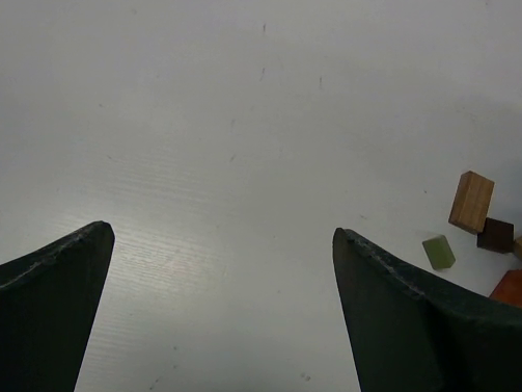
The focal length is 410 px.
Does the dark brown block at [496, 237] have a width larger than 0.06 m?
no
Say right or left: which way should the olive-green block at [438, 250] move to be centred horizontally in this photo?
left
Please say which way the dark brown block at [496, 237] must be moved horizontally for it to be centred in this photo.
left
